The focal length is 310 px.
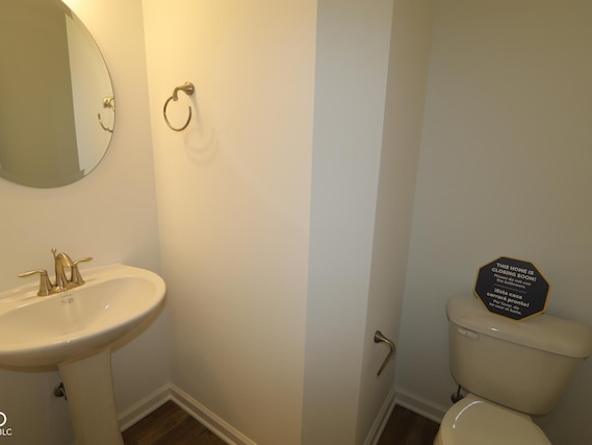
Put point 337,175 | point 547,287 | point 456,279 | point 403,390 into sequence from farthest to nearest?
point 403,390 → point 456,279 → point 547,287 → point 337,175

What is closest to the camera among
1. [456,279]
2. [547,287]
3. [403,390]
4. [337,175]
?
[337,175]

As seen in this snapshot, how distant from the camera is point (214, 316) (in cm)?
139

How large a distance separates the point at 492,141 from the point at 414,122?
0.33m

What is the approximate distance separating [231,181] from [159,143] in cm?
49

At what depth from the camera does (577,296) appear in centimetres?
123

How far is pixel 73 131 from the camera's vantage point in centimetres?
118

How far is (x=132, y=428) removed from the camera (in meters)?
1.55

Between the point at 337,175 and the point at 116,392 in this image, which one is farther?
the point at 116,392

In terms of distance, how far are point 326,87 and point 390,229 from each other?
60 centimetres

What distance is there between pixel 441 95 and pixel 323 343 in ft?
3.78

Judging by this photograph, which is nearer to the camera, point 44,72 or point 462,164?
point 44,72

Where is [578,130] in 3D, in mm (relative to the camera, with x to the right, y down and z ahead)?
(1030, -334, 1141)

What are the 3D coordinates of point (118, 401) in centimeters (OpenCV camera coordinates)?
(-88, 88, 150)

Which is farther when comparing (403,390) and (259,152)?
(403,390)

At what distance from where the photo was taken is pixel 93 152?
48.4 inches

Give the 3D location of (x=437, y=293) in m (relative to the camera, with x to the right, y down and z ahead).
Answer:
(0.70, 0.35, 1.53)

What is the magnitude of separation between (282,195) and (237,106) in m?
0.36

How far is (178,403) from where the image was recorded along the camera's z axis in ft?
5.57

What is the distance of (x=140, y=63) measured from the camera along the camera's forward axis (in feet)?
4.37

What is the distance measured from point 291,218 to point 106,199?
2.79 feet

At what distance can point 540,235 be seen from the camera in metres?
1.25

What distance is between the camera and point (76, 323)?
112 cm
